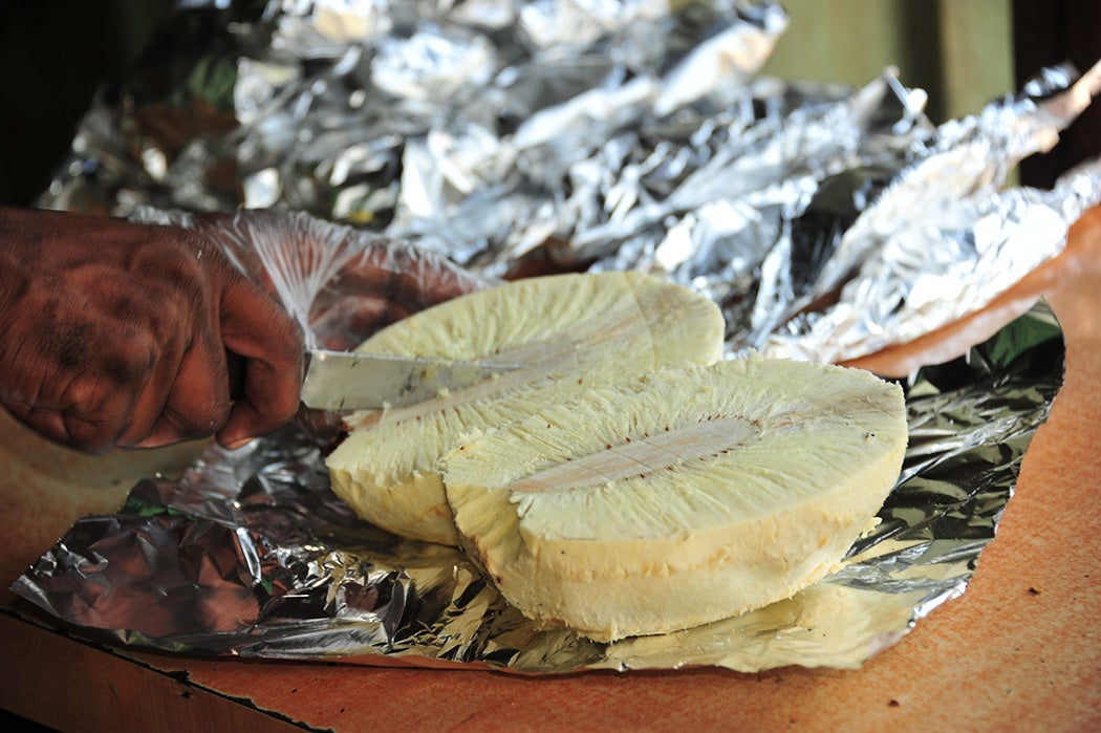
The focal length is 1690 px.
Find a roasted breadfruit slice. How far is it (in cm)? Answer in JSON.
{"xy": [678, 494], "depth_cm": 54.5}
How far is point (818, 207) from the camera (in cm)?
81.9
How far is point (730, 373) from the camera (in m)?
0.607
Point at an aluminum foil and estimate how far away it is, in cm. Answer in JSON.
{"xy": [436, 604], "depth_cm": 58.8}
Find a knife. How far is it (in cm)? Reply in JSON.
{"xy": [386, 378], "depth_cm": 65.7}
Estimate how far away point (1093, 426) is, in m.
0.655
